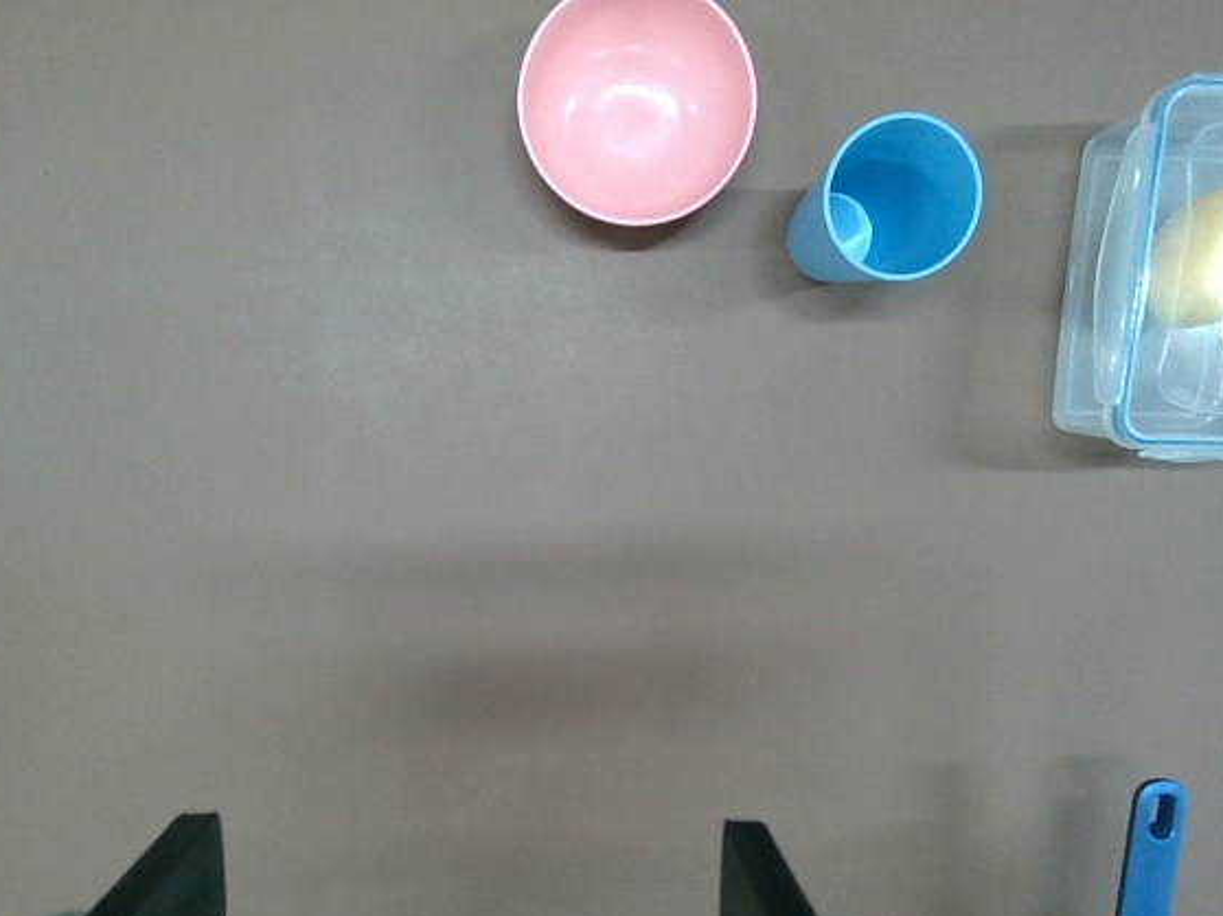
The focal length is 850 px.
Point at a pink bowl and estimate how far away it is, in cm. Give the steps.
Position in the image: (634, 97)
Opposite edges: (518, 112), (755, 112)
Apparent size = 755 - 518 = 237 px
Actual size: about 13.5 cm
Depth = focal length * actual size / apparent size = 850 * 13.5 / 237 = 48.4 cm
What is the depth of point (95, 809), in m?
0.58
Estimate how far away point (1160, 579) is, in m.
0.58
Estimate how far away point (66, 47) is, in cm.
51.4
